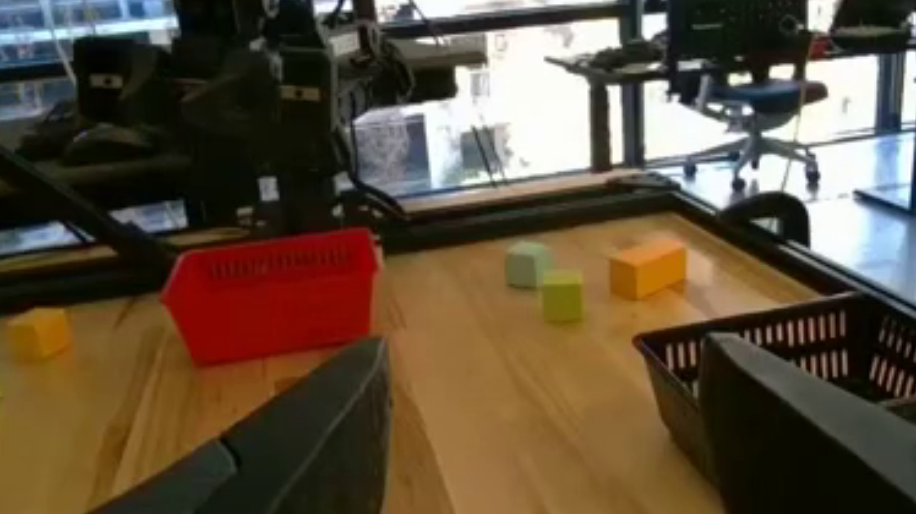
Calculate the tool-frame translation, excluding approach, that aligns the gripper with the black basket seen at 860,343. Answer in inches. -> right 8.4 in, then down 6.7 in
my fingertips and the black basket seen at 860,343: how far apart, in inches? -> 16.5 in
